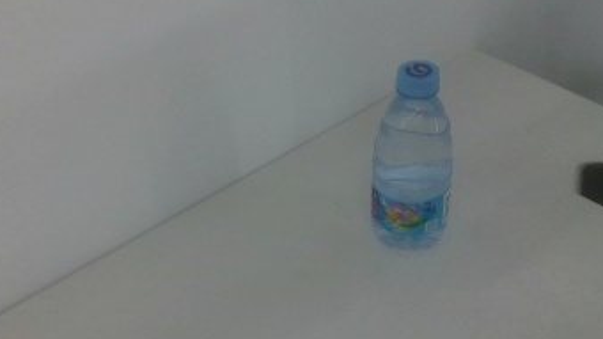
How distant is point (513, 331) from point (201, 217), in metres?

about 0.301 metres

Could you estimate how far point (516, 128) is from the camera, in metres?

about 0.829 metres

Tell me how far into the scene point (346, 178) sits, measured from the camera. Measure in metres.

about 0.787 metres

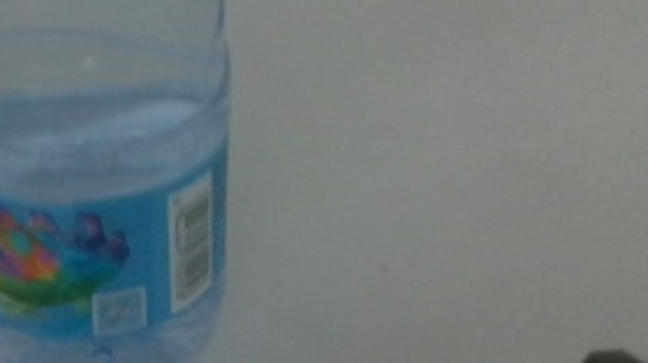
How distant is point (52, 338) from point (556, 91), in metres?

about 0.234 metres

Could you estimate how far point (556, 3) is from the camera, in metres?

about 0.466 metres

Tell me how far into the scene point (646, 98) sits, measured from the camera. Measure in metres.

about 0.402 metres

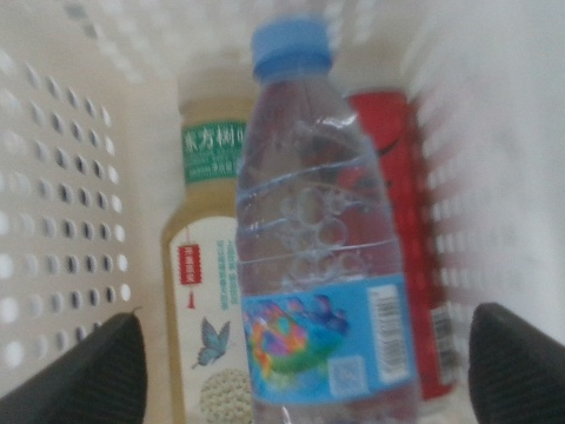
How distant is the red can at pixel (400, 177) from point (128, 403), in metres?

about 0.184 metres

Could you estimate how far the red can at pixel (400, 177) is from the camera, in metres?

about 0.260 metres

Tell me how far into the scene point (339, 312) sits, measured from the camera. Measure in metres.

about 0.193 metres

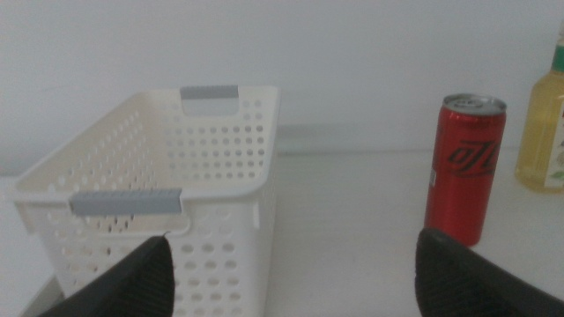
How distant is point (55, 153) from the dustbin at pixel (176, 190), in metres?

about 0.136 metres

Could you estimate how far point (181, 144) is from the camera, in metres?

about 0.524 metres

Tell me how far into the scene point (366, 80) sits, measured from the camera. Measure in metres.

about 0.600 metres

